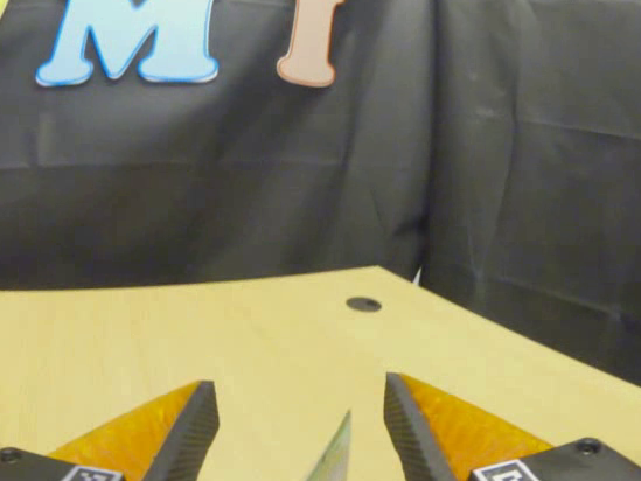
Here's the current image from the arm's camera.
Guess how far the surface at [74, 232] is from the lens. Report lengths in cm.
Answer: 68.3 centimetres
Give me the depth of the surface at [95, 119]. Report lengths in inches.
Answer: 25.9 inches
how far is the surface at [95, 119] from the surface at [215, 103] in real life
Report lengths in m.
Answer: 0.280 metres
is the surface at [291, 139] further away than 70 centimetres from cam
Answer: yes
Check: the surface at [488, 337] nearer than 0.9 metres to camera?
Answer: yes
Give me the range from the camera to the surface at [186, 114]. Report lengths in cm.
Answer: 75.4 centimetres
